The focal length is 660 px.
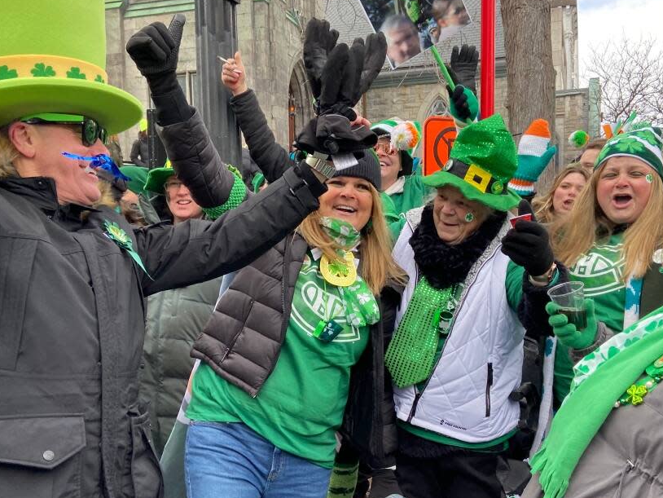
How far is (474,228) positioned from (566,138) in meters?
22.0

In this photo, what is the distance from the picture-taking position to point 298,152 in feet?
8.17

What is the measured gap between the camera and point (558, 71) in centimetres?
3151

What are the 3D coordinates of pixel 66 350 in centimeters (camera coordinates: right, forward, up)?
(-59, 149, -23)

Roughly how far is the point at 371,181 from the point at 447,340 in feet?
2.31

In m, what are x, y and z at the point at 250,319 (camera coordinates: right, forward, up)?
(-0.29, 2.36, -0.25)

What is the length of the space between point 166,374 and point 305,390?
115cm

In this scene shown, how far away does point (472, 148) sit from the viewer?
2615 mm

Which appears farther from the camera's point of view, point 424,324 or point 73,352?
point 424,324

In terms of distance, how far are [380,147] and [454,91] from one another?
4.93ft

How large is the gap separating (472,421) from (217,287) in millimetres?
1444

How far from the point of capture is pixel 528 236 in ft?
7.33

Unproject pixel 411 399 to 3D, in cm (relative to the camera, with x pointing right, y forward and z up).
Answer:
(32, 258, -60)

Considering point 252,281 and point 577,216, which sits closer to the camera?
point 252,281

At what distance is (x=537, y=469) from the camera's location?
6.54 ft

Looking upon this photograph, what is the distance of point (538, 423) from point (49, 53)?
2.25 metres

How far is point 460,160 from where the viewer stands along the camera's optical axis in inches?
104

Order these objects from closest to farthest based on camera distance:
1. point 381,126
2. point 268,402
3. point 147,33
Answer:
point 147,33 < point 268,402 < point 381,126

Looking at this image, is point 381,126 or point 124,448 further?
point 381,126

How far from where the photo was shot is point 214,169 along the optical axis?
226 cm

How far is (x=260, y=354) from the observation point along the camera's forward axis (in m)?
2.31

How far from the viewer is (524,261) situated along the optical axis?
227cm

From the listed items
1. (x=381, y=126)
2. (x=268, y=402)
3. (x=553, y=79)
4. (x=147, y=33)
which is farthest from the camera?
(x=553, y=79)
